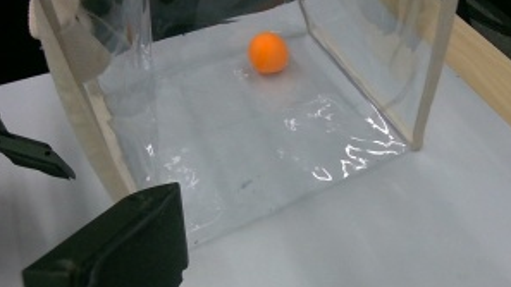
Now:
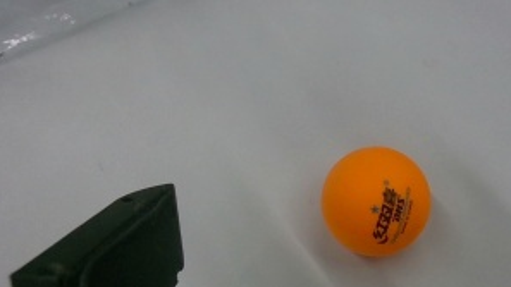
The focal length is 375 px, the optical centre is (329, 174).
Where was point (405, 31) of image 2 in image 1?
[448, 248]
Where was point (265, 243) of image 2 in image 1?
out of view
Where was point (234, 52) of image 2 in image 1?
[335, 255]
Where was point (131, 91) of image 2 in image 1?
[271, 278]
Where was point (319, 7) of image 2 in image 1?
[391, 224]
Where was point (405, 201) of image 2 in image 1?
out of view
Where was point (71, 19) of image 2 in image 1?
[236, 219]
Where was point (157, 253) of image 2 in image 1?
on the gripper
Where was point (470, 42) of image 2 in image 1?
[493, 261]
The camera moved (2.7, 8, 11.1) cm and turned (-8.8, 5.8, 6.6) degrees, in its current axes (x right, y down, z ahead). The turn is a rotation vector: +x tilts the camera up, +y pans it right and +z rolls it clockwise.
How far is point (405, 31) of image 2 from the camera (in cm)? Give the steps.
Same point in image 1: (448, 248)
Lens distortion: small
With the camera's turn undone = (448, 248) rotated by (8.8, -5.8, -6.6) degrees = (410, 177)
Parallax in y = 177 - 31 = 146 px
Pixels from centre = 177 - 174 = 3 px
Depth = (focal length · move down - pixels from centre · move ahead) / parallax = (375 · 8 - 3 · 11.1) / 146 = (3000 - 33.3) / 146 = 2966.7 / 146 = 20.3 cm
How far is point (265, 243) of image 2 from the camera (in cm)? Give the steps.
Same point in image 1: out of view, so can't triangulate
Estimated depth ≈ 14.8 cm
